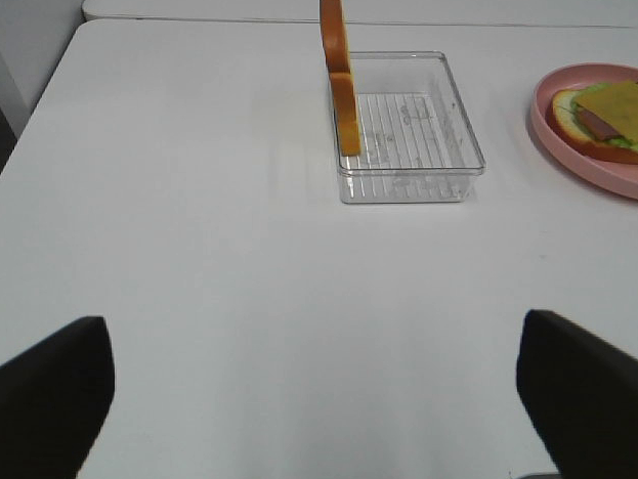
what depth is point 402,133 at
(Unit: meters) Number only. 0.550
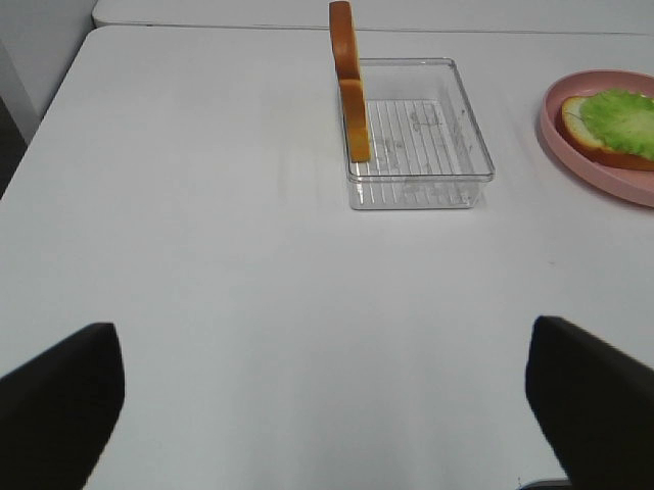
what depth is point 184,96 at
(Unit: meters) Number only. 0.588
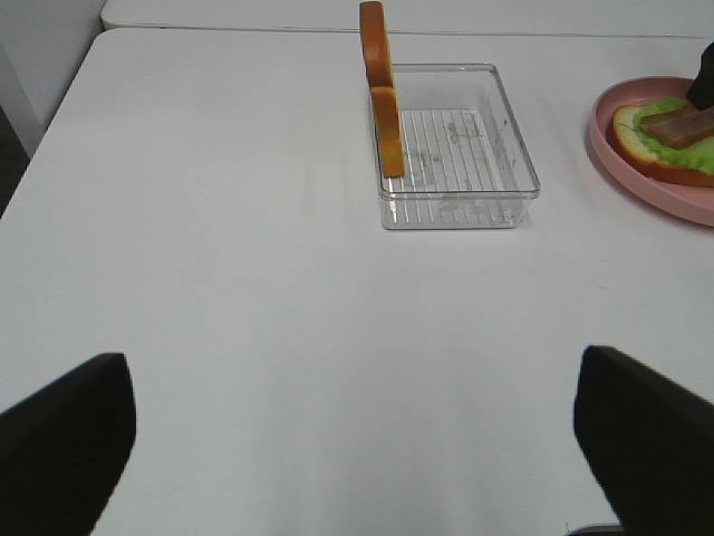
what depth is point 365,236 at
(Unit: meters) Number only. 0.477
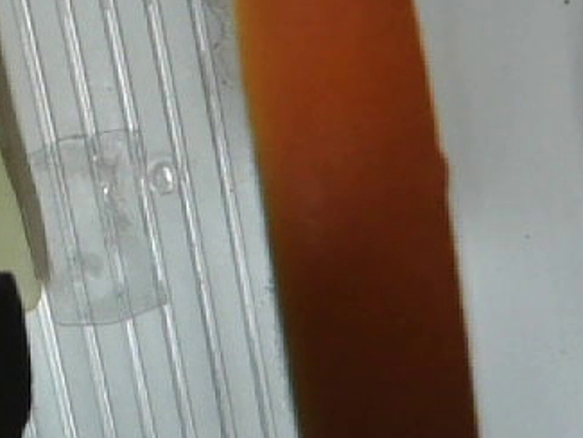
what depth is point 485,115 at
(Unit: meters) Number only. 0.217
